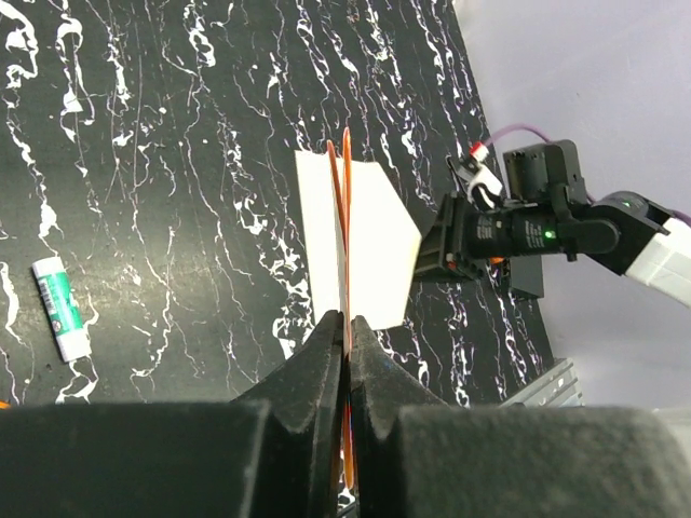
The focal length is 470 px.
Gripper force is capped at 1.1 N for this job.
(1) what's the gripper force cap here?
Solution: The gripper force cap is 1.1 N.
(2) Tell me the distance from the camera to the green-and-white glue stick at pixel x=59, y=307. Measure in centimetres. Number only.
Solution: 35.7
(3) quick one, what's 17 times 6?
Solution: It's 102
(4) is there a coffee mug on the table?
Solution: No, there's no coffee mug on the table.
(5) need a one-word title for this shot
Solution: Robotics
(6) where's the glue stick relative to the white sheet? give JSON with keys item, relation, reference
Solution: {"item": "glue stick", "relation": "left of", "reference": "white sheet"}
